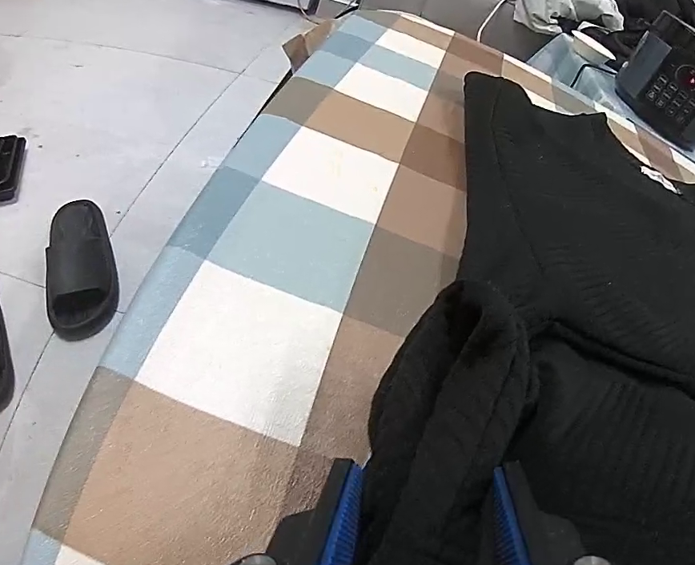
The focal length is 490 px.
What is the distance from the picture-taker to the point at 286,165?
285mm

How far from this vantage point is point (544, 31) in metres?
1.347

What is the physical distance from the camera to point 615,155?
16.92 inches

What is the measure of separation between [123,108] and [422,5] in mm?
994

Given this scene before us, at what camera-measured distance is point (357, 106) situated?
1.167 ft

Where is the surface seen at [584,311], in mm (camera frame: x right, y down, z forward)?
(123, 13, 239)

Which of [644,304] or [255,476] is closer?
[255,476]

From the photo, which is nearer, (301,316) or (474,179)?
(301,316)

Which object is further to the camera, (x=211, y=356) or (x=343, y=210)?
(x=343, y=210)

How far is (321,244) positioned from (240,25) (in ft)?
5.308

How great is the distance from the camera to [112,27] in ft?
4.481

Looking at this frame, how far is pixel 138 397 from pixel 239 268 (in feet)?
0.253

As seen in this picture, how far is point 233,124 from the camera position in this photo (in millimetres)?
1152

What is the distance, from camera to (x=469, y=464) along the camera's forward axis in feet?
0.395

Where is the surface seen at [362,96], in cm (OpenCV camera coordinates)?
(0.8, -14.5, 36.8)

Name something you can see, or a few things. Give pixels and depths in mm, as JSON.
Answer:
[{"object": "black knit sweater", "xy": [642, 292], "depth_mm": 285}, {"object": "black appliance", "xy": [681, 84], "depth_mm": 839}, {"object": "checked tablecloth", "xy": [298, 262], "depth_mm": 238}]

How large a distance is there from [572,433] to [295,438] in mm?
113

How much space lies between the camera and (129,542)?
0.136 metres
